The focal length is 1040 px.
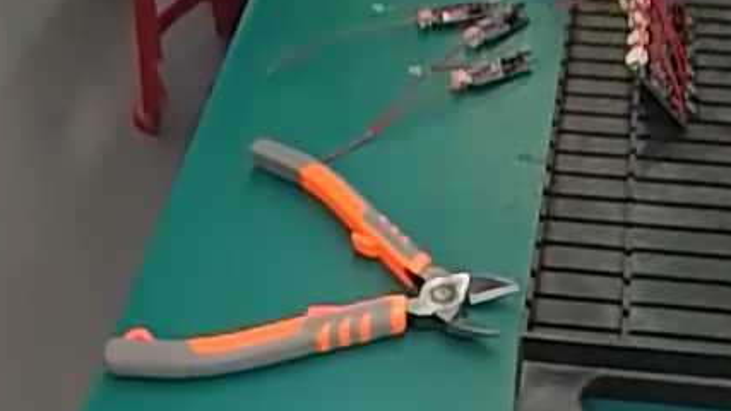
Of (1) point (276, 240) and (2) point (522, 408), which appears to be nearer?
(2) point (522, 408)

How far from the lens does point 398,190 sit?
498 mm

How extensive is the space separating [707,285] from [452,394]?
4.36 inches

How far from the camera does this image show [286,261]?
50.1cm

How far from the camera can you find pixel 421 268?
1.382 ft

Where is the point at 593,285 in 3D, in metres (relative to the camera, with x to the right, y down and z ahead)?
(0.092, 0.032, 0.415)

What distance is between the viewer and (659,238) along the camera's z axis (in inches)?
16.92

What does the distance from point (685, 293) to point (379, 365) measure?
12.5 centimetres

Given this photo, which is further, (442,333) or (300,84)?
(300,84)

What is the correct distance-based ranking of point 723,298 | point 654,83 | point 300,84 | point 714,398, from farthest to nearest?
point 300,84 > point 654,83 > point 723,298 > point 714,398

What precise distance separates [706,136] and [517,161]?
8.8 cm

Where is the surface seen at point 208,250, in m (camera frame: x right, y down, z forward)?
(-0.079, 0.023, 0.539)

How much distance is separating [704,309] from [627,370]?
58 millimetres

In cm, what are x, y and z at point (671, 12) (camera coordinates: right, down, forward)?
(15.2, -9.5, 50.3)

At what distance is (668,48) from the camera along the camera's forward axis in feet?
1.575

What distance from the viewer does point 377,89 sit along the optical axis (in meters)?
0.505

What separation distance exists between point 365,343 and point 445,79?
15.7cm

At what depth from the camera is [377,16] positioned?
0.560 meters

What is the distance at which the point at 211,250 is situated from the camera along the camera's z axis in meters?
0.537

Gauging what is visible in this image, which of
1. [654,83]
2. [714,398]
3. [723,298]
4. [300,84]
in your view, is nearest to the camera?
[714,398]

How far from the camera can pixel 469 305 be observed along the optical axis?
41.4cm

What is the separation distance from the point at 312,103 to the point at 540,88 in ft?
0.364

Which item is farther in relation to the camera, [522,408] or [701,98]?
[701,98]
